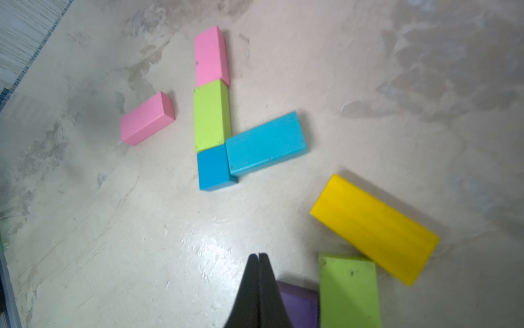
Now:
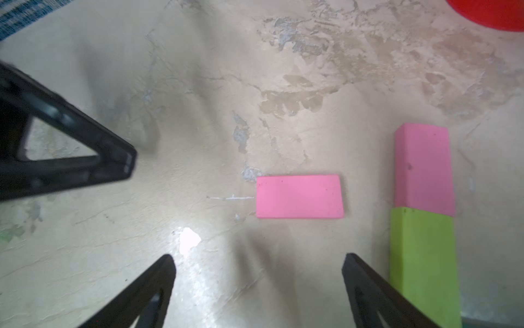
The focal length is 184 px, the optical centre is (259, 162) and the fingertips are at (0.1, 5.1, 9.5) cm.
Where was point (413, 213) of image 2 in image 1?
[199, 89]
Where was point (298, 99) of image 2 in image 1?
[148, 61]
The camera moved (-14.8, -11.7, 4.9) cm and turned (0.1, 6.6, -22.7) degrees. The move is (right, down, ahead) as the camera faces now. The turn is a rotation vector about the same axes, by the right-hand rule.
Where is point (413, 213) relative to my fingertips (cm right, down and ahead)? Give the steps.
Same point in image 1: (199, 89)
Lens distortion: small
With the camera's turn undone = (199, 89) rotated by (-0.1, -6.6, 22.7) degrees = (210, 64)
Parallax in x = 210 - 413 = -203 px
Pixels from centre = 210 - 259 = -49 px
Depth = (focal length * move right - pixels from centre * move ahead) / parallax = (184 * (-14.8) - (-49) * 4.9) / (-203) = (-2723.2 - (-240.1)) / (-203) = -2483.1 / (-203) = 12.2 cm
Right of the camera: about 10.3 cm
Down from the camera: about 3.1 cm
Offset = (right, down, depth) - fingertips = (10.3, 3.1, 12.2) - (0.1, 5.1, 9.5) = (10.2, -2.0, 2.7) cm
Between the fingers? no
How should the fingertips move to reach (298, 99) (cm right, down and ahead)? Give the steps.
Same point in image 1: (148, 61)
Lens distortion: small
With the camera's turn undone = (148, 61) rotated by (-0.1, -6.6, 22.7) degrees = (170, 13)
Parallax in x = 170 - 298 = -128 px
Pixels from centre = 170 - 259 = -89 px
Depth = (focal length * move right - pixels from centre * move ahead) / parallax = (184 * (-14.8) - (-89) * 4.9) / (-128) = (-2723.2 - (-436.1)) / (-128) = -2287.1 / (-128) = 17.9 cm
Right of the camera: about 3.8 cm
Down from the camera: about -5.7 cm
Offset = (right, down, depth) - fingertips = (3.8, -5.7, 17.9) - (0.1, 5.1, 9.5) = (3.7, -10.8, 8.4) cm
Between the fingers? no
